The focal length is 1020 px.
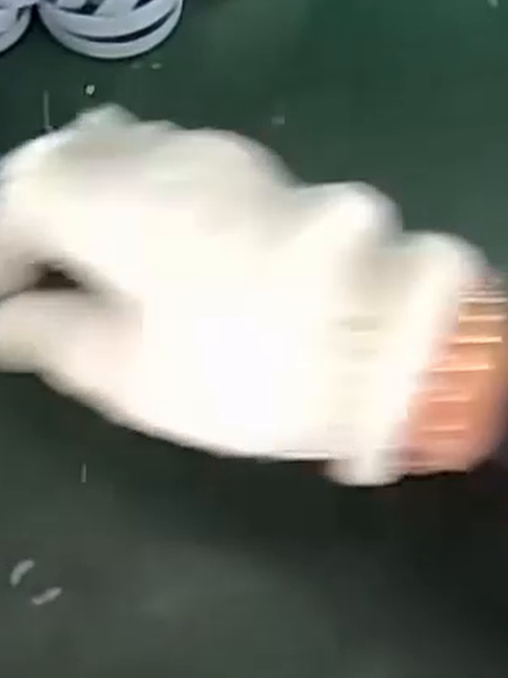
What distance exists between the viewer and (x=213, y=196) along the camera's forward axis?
25.3 cm

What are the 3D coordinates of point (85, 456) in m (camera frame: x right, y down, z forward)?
(-0.057, 0.039, 0.344)

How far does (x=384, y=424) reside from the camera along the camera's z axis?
0.245 meters

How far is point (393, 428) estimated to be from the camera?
0.806 feet

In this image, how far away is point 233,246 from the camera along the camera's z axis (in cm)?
24.7

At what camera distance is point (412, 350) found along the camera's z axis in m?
0.239

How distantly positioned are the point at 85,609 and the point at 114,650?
0.016 metres

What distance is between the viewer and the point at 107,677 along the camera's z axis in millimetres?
325

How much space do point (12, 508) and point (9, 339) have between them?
0.074m

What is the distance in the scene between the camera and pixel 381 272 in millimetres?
247

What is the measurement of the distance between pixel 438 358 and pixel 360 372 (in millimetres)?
18

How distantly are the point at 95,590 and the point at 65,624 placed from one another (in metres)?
0.014

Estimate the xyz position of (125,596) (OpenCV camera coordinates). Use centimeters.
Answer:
(-4.2, 8.3, 33.3)

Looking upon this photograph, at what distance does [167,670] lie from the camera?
327 millimetres

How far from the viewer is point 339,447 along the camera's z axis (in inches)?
9.90

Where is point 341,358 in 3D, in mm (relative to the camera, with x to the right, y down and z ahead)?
(21, 5, 243)

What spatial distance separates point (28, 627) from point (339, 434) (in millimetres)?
137
